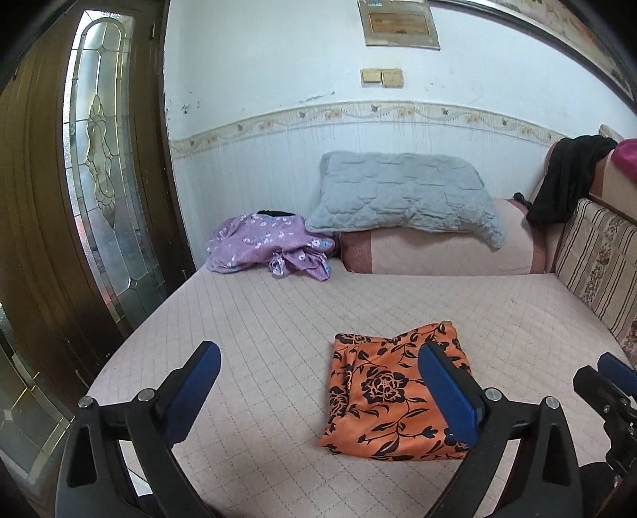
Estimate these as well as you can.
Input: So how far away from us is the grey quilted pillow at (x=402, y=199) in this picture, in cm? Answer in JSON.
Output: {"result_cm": 65.3}
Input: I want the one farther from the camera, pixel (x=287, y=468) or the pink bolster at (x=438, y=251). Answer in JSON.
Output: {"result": "pink bolster at (x=438, y=251)"}
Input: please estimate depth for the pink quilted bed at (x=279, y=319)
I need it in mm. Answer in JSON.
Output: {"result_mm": 573}
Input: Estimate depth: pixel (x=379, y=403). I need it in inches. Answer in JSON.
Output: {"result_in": 11.6}
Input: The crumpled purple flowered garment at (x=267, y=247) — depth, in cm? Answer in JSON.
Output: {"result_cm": 72.1}
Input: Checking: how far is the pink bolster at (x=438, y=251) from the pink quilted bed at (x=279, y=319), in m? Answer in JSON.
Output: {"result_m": 0.525}
